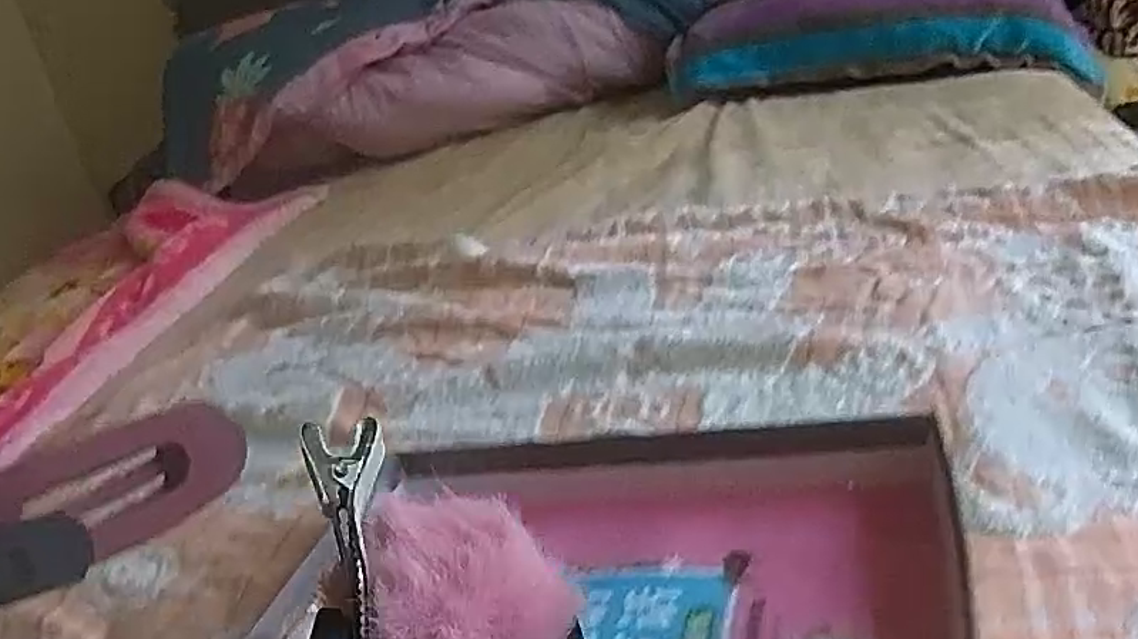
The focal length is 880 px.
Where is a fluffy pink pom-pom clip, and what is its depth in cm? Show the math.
Position in the image: (472, 611)
Edges: (368, 629), (570, 629)
Size in the image = 570 - 368 = 202 px
True size ~ 2.7 cm
Distance from the camera = focal length * true size / size in the image = 880 * 2.7 / 202 = 11.8 cm
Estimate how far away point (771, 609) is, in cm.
34.9
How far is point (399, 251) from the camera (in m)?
0.911
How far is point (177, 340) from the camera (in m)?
0.961
